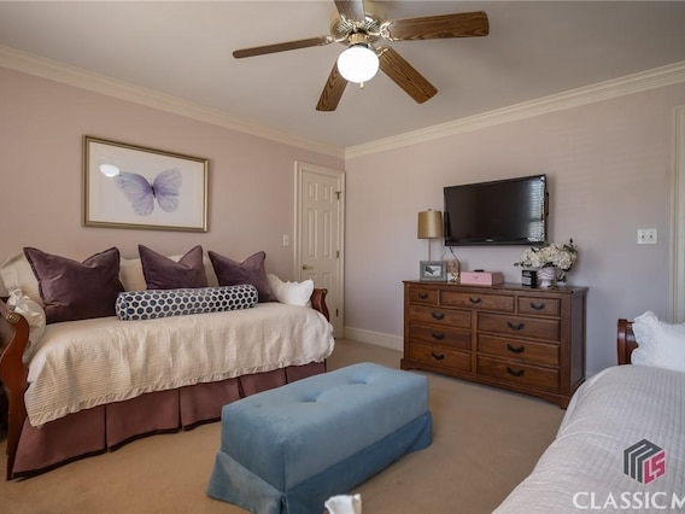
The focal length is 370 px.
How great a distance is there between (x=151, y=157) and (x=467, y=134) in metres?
2.93

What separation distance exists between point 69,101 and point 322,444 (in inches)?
117

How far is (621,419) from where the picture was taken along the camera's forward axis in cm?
108

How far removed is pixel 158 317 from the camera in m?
2.39

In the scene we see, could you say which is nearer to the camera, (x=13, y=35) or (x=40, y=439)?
(x=40, y=439)

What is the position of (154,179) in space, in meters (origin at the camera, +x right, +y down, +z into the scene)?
(-1.60, -0.66, 3.15)

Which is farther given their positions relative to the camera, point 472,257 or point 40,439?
point 472,257

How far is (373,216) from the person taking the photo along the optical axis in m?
4.51

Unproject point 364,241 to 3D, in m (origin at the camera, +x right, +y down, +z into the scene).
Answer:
(0.27, -0.19, 4.59)

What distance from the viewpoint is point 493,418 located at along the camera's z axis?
248 centimetres

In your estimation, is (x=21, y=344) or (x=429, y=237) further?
(x=429, y=237)

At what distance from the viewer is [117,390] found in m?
2.03

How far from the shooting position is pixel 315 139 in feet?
14.1

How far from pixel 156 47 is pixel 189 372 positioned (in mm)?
2084

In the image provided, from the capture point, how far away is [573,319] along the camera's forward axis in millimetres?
2719

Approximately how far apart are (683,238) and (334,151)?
3.38 m

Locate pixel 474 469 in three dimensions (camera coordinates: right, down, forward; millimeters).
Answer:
(659, 1063, 1876)

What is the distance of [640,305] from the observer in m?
2.82

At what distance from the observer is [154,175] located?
10.3ft

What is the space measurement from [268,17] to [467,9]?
109 cm

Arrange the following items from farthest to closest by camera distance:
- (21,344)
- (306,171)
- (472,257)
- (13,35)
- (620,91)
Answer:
(306,171)
(472,257)
(620,91)
(13,35)
(21,344)

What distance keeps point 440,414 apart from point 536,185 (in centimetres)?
204

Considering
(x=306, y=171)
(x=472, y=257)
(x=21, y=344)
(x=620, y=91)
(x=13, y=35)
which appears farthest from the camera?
(x=306, y=171)
